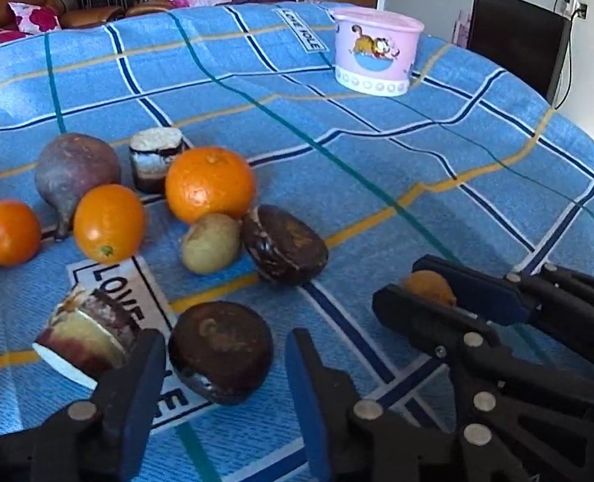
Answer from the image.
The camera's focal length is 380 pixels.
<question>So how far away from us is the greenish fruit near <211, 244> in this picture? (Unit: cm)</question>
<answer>It's 15.6 cm away.</answer>
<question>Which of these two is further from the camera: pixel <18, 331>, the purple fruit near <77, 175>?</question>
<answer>The more distant is the purple fruit near <77, 175>.</answer>
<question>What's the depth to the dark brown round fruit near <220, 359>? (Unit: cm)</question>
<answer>Approximately 11.4 cm.</answer>
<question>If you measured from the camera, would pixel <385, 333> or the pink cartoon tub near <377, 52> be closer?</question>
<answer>Pixel <385, 333> sits closer.</answer>
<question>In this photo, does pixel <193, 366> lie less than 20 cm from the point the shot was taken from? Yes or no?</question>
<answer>yes</answer>
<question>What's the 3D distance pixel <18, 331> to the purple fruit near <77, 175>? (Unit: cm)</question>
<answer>About 8.3 cm apart.</answer>
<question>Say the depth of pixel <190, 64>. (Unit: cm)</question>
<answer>35.9 cm, roughly.</answer>
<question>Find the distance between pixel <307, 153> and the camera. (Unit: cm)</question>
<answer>Depth: 25.1 cm.</answer>
